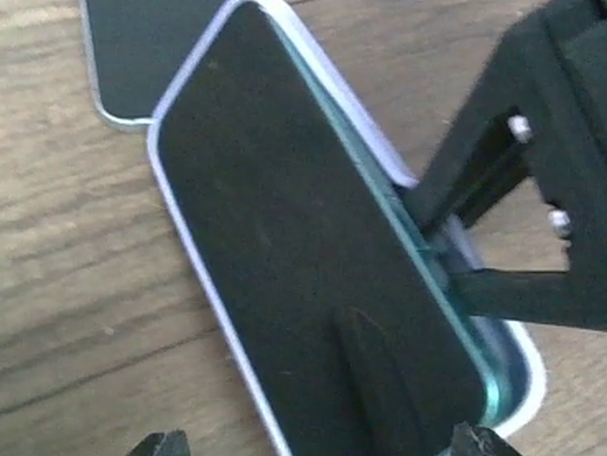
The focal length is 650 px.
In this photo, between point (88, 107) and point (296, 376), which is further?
point (88, 107)

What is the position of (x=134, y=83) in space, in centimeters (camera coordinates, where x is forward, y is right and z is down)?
(24.6, -6.4, -5.5)

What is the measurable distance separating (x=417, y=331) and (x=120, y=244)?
0.12 metres

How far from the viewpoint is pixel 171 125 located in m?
0.23

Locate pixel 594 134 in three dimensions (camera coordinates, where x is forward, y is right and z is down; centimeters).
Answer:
(11.3, 5.2, -1.7)

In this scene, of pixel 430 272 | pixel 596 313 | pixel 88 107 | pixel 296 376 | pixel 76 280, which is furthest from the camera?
pixel 88 107

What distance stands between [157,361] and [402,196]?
0.10 metres

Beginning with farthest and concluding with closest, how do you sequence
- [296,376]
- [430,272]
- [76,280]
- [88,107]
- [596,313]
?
[88,107]
[76,280]
[296,376]
[430,272]
[596,313]

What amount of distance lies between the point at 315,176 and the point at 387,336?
1.91 inches

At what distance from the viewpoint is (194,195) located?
220mm

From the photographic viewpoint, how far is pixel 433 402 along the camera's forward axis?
0.15 meters

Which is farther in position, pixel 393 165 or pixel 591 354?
pixel 591 354

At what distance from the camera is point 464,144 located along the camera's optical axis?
146 millimetres

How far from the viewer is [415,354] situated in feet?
0.51

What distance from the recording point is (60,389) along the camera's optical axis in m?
0.20

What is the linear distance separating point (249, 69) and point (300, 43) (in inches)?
0.79

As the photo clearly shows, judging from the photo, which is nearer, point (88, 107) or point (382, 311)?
point (382, 311)

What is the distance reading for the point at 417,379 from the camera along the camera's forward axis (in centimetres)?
15.5

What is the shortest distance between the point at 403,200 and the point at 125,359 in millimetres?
106

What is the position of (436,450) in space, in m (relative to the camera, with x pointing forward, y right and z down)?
(0.151, 0.032, 0.053)

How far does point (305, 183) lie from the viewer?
18.2cm

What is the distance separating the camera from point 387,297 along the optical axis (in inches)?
6.36

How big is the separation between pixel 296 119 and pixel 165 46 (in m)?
0.10
